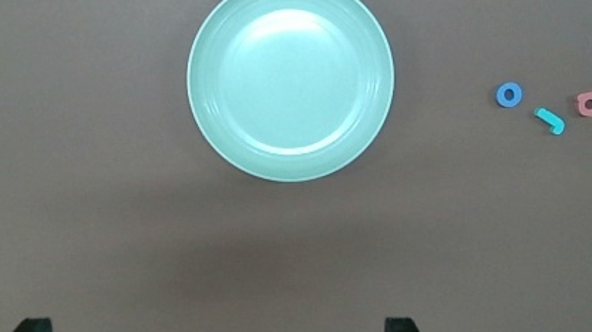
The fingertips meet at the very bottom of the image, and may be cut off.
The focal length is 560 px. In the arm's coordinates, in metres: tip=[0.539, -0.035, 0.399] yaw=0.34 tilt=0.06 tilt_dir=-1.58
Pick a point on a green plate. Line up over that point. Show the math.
Green plate: pixel (290, 78)
Going straight down, the gripper lands at: (254, 121)
Offset right in the picture ≈ 0.036 m
Offset up in the picture ≈ 0.042 m
Picture right, in the arm's axes = (cos(yaw), sin(yaw)) = (cos(0.34), sin(0.34)) = (0.943, 0.333)
Picture up, in the arm's axes = (-sin(yaw), cos(yaw)) = (-0.333, 0.943)
Move = offset right * picture right + offset up * picture up = 0.036 * (0.943, 0.333) + 0.042 * (-0.333, 0.943) = (0.020, 0.052) m
Target = tip + move = (0.539, -0.035) + (0.020, 0.052) = (0.559, 0.017) m
Length of the move = sqrt(0.020^2 + 0.052^2) = 0.056 m
Lined up to begin with (within 0.02 m)? 0.056 >= 0.02, so no
